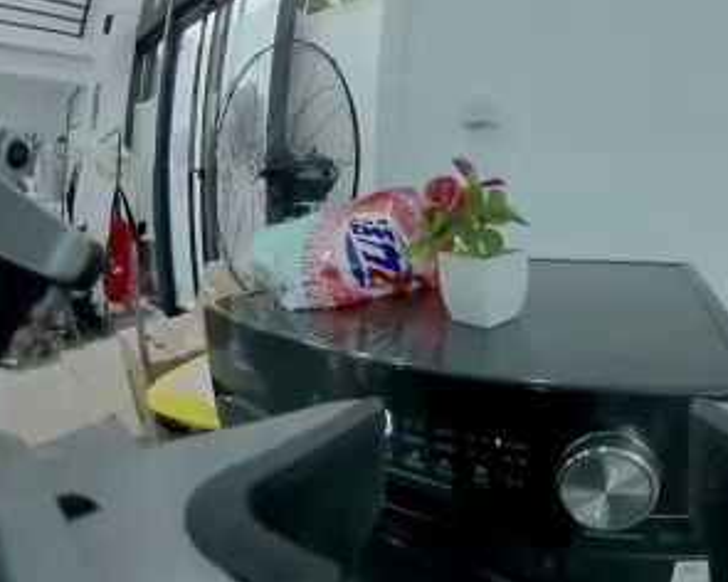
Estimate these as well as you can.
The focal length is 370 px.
(1) I need the actual distance from the dial near <605, 482> to pixel <438, 487>, not the on-screen one. Report lengths in inches.
Solution: approximately 5 inches
(2) Give me the depth of the dial near <605, 482>. Report lengths in inches.
Solution: approximately 7 inches
(3) If you measured from the camera, how much farther would pixel <462, 20> be than pixel <573, 48> in inches?
Solution: approximately 8 inches
(4) Which one is more in the foreground, pixel <655, 418> or pixel <233, 213>?
Solution: pixel <655, 418>
(5) distance from pixel <233, 213> to pixel <462, 20> in inches?
Solution: approximately 75 inches
(6) Looking at this photo, what's the depth of pixel <438, 487> in inches?
Solution: approximately 11 inches
(7) how far away is pixel <307, 159> from the camera in this shot
Report lengths in inches.
Solution: approximately 45 inches
(8) Determine the distance from pixel <573, 48> to pixel <623, 479>. Report lengths in inches.
Solution: approximately 40 inches
